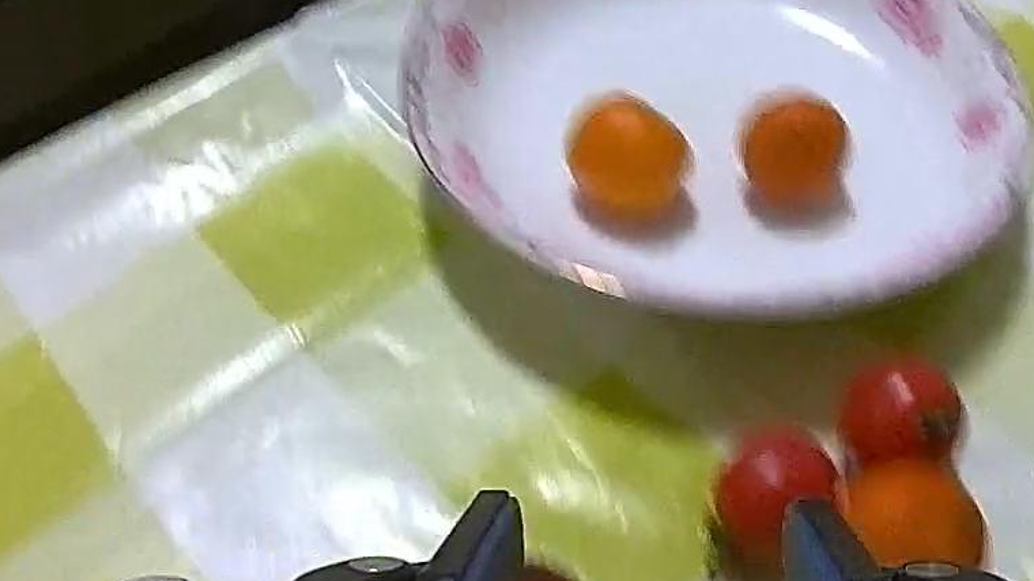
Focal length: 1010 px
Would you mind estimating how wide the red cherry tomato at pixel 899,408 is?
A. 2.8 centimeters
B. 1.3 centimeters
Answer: A
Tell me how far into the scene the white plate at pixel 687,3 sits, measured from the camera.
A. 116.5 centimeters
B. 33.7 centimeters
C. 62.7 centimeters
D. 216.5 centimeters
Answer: B
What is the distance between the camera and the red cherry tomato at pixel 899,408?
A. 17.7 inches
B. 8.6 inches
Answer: B
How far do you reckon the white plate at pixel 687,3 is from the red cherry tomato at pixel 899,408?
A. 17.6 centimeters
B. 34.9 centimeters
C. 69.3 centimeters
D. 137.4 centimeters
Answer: A
